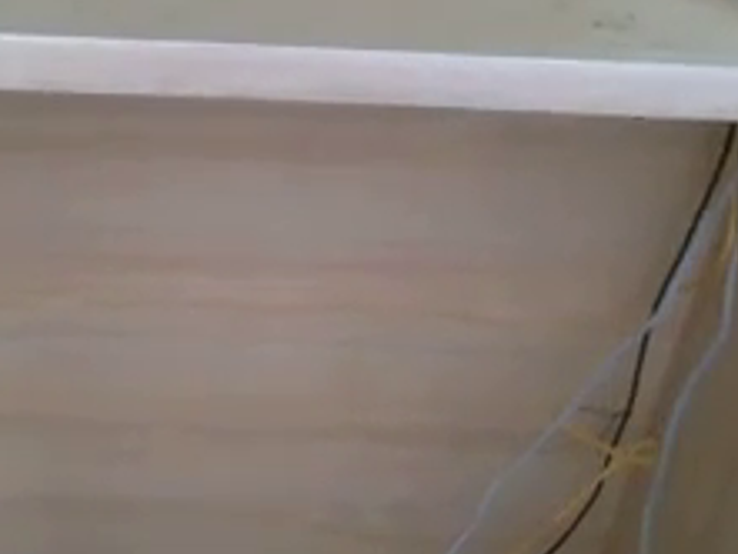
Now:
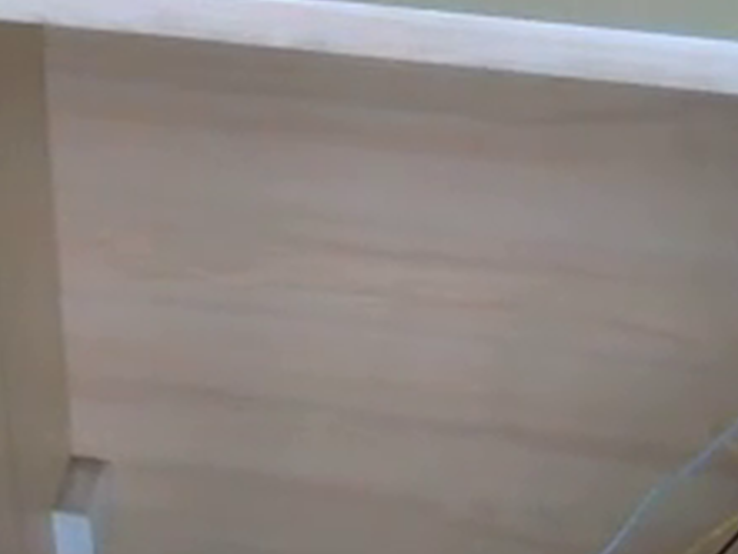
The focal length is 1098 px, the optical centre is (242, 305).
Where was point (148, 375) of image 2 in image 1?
out of view
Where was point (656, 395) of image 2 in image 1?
[494, 382]
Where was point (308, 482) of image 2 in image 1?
[160, 501]
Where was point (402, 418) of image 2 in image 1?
[248, 429]
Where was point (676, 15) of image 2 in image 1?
[433, 30]
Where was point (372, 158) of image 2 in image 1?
[189, 171]
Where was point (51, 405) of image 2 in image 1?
out of view
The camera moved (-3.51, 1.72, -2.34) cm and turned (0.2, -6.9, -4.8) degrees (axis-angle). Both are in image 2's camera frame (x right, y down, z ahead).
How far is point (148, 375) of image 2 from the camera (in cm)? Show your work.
Match in image 1: out of view, so can't triangulate
Estimated depth ≈ 109.5 cm
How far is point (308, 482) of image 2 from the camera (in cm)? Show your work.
Match in image 1: (160, 501)
Lens distortion: small
Corrected for the turn = (160, 501) rotated by (-0.2, 6.9, 4.8) degrees = (276, 502)
Shift in x = 276 - 308 = -32 px
Pixels from centre = 276 - 242 = 34 px
Depth = (focal length × move right - pixels from centre × move ahead) / shift = (1098 × (-3.51) - 34 × (-2.34)) / (-32) = (-3853.98 - (-79.56)) / (-32) = -3774.42 / (-32) = 118.0 cm
